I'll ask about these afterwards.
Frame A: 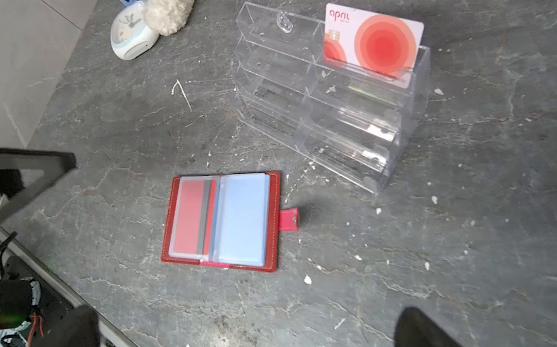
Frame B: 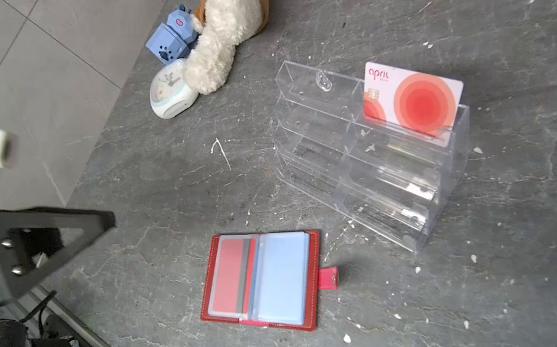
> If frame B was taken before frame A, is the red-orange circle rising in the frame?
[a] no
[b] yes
[b] yes
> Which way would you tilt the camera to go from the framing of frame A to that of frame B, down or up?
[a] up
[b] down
[a] up
